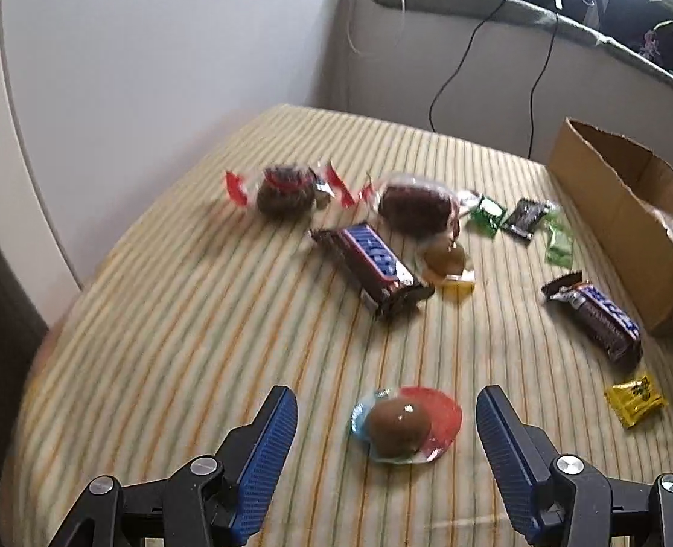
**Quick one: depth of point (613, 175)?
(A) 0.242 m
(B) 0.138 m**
(A)

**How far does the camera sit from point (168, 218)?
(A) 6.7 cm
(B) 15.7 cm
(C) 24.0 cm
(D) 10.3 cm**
(C)

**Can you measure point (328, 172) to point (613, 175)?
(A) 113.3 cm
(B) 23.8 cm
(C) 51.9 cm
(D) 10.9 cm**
(B)

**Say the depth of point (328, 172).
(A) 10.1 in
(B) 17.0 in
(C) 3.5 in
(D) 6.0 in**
(A)

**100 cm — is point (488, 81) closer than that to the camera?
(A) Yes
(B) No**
(A)

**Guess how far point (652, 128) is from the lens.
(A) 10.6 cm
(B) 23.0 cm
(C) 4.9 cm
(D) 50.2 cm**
(D)

